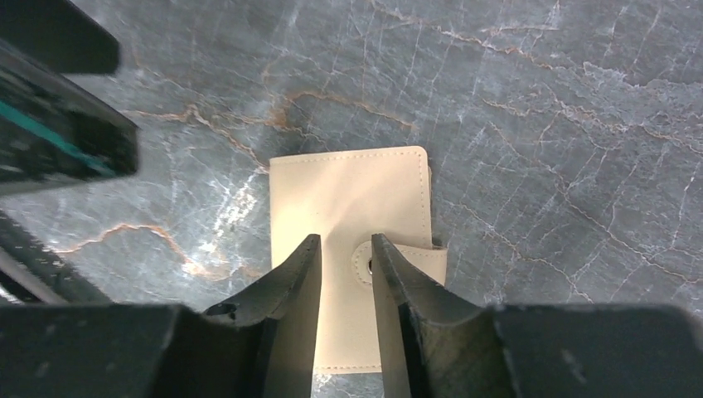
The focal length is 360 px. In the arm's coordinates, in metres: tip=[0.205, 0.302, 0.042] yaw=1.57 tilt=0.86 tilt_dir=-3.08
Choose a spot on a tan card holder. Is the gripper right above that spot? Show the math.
Tan card holder: at (350, 195)
Going straight down, the gripper lands at: (351, 233)
Offset right in the image ≈ 0.000 m
Offset up in the image ≈ 0.019 m
Image right, in the arm's axes = (cos(yaw), sin(yaw)) = (cos(1.57), sin(1.57)) = (0.001, 1.000)
Image up, in the arm's axes = (-sin(yaw), cos(yaw)) = (-1.000, 0.001)
Move = offset right × image right + offset up × image up = 0.000 × (0.001, 1.000) + 0.019 × (-1.000, 0.001) = (-0.019, 0.000) m
Target = tip + move = (0.205, 0.302) + (-0.019, 0.000) = (0.186, 0.302) m
Length of the move = √((-0.019)² + 0.000²) = 0.019 m
Lined up (within 0.02 m)? 0.019 < 0.02, so yes
